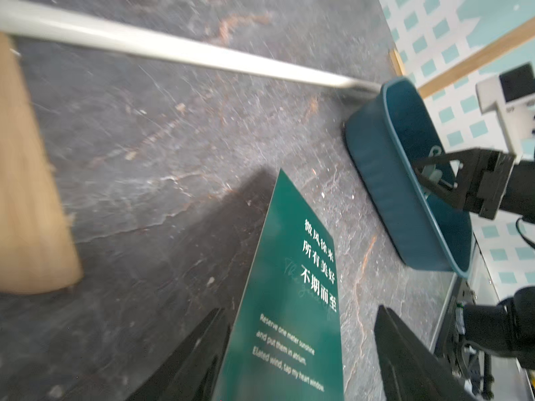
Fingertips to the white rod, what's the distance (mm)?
Something like 182 mm.
